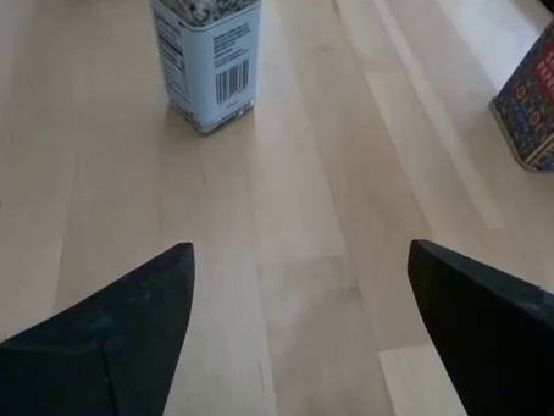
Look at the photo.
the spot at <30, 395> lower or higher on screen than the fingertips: lower
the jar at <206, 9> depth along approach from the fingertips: 9.2 cm
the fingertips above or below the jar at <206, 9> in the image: below
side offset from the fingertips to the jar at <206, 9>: 3.5 cm left
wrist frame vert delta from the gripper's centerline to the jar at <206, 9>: 7.2 cm up
